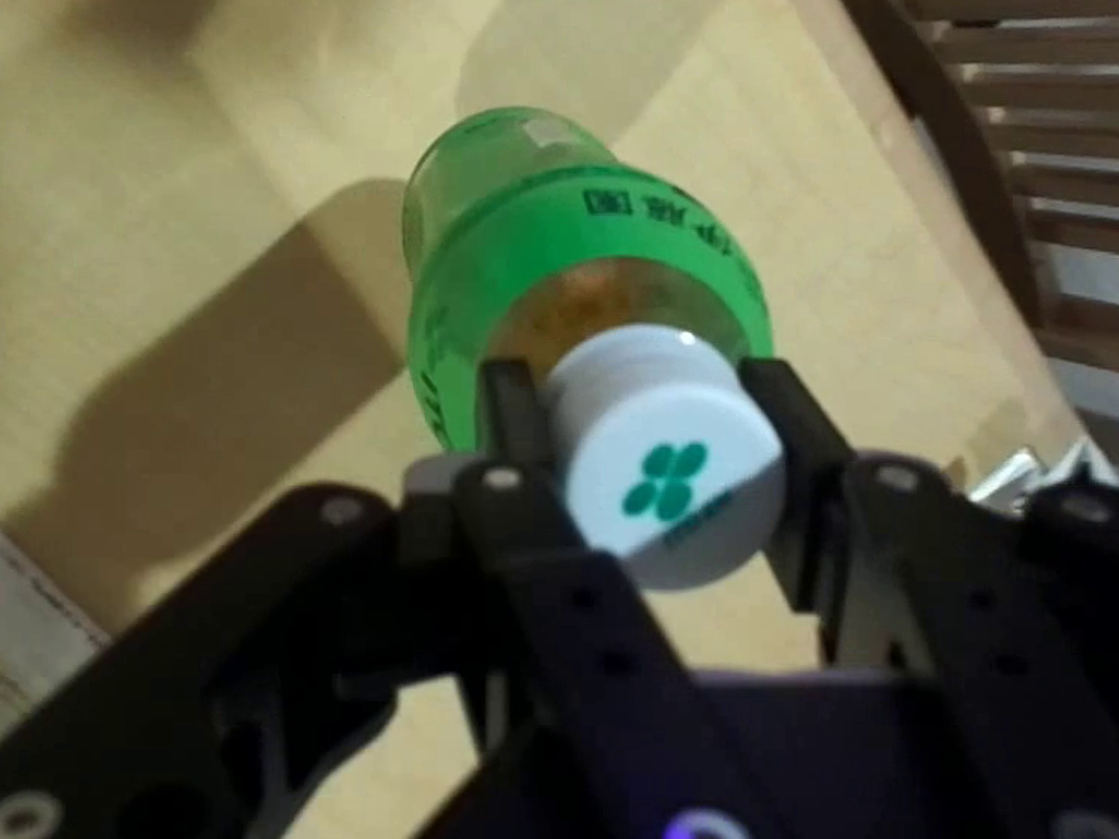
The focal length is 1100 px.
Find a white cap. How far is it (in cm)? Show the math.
Location: (667, 436)
Edge pixels: (589, 339), (733, 569)
Apparent span = √((733 - 589)² + (569 - 339)²) = 271 px
Actual span ≈ 3.8 cm
Depth = focal length · actual span / apparent span = 1100 · 3.8 / 271 = 15.4 cm
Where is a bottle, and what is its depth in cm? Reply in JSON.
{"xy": [580, 271], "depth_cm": 17.9}
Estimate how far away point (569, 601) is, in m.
0.10
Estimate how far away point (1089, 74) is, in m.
0.80
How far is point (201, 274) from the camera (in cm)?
37.8
